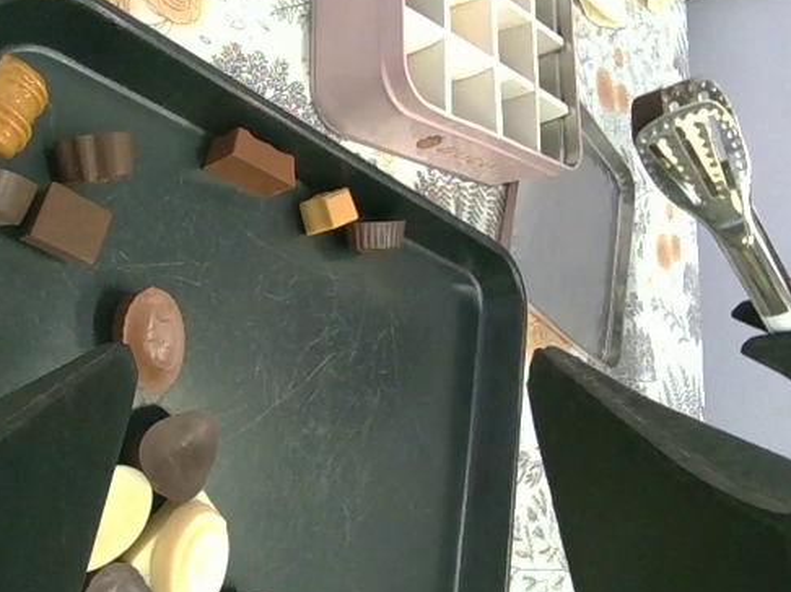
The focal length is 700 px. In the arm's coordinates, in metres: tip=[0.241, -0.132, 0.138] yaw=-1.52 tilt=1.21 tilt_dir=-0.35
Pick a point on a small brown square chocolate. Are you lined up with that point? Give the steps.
Small brown square chocolate: pixel (67, 228)
Going straight down, the gripper lands at: (57, 369)
Gap right in the image ≈ -0.009 m
Gap up in the image ≈ 0.046 m
Image right, in the arm's axes = (cos(yaw), sin(yaw)) = (cos(-1.52), sin(-1.52)) = (0.051, -0.999)
Image up, in the arm's axes = (-sin(yaw), cos(yaw)) = (0.999, 0.051)
Move = gap right · image right + gap up · image up = -0.009 · (0.051, -0.999) + 0.046 · (0.999, 0.051) = (0.045, 0.011) m
Goal = tip + move = (0.241, -0.132) + (0.045, 0.011) = (0.286, -0.121) m
Distance to move = √(0.045² + 0.011²) = 0.046 m
Lined up (within 0.02 m)? 0.046 ≥ 0.02, so no
